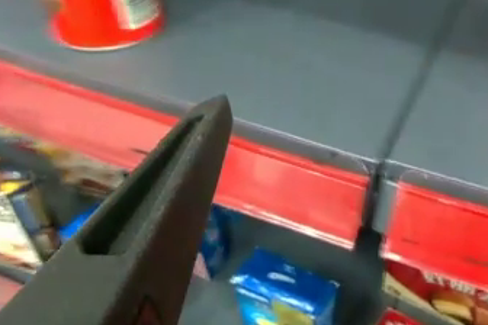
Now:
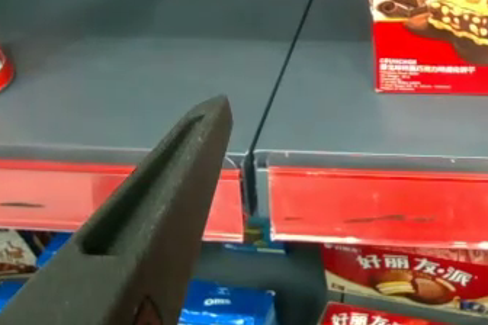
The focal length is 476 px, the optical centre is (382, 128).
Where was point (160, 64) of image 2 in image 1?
[300, 43]
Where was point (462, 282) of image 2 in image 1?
out of view
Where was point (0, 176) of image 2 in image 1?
[138, 122]
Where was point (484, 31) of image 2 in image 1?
out of view
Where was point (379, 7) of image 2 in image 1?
out of view
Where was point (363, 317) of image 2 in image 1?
out of view
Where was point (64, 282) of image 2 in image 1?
on the gripper
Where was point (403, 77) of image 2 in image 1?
out of view
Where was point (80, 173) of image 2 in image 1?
hidden
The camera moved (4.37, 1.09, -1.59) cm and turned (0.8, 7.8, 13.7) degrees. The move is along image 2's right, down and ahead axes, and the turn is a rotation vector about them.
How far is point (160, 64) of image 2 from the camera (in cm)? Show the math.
Match in image 1: (300, 43)
Lens distortion: small
Without the rotation = (300, 43) rotated by (-0.8, -7.8, -13.7) degrees = (214, 77)
Shift in x = 214 − 160 = 54 px
Pixels from centre = 214 − 382 = -168 px
Depth = (focal length × move right − pixels from centre × move ahead) / shift = (476 × 4.37 − (-168) × (-1.59)) / 54 = (2080.12 − 267.12) / 54 = 1813 / 54 = 33.6 cm
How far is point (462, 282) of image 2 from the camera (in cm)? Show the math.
Match in image 1: out of view, so can't triangulate
Estimated depth ≈ 58.2 cm
